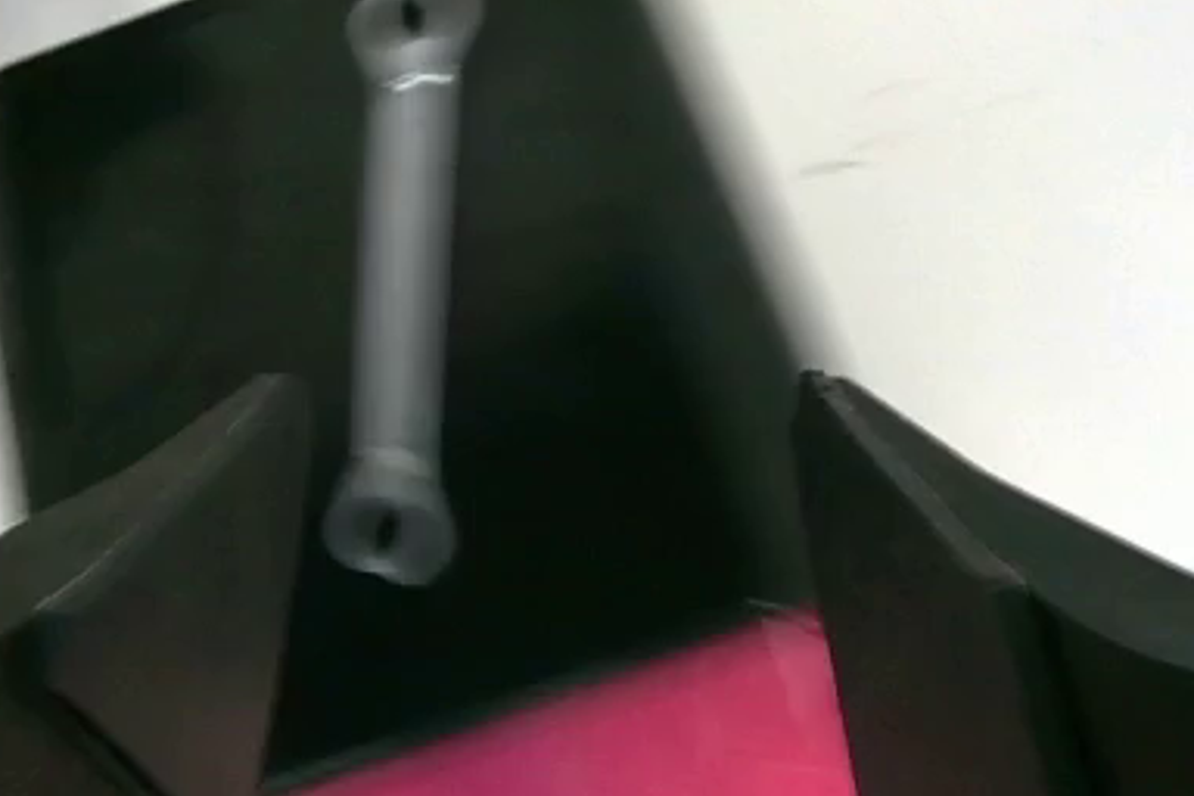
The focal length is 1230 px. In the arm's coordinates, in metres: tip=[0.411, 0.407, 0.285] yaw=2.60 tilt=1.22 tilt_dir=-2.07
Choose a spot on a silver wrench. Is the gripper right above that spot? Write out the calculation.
Silver wrench: at (402, 275)
Spot straight below the gripper: (619, 523)
Error right in the picture: about -0.049 m
Error up in the picture: about 0.056 m
Picture right, in the arm's axes = (cos(yaw), sin(yaw)) = (cos(2.60), sin(2.60)) = (-0.857, 0.516)
Picture up, in the arm's axes = (-sin(yaw), cos(yaw)) = (-0.516, -0.857)
Move = error right * picture right + error up * picture up = -0.049 * (-0.857, 0.516) + 0.056 * (-0.516, -0.857) = (0.013, -0.073) m
Goal = tip + move = (0.411, 0.407) + (0.013, -0.073) = (0.424, 0.334) m
Distance to move = sqrt(0.013^2 + (-0.073)^2) = 0.074 m
Lined up (within 0.02 m)? 0.074 >= 0.02, so no
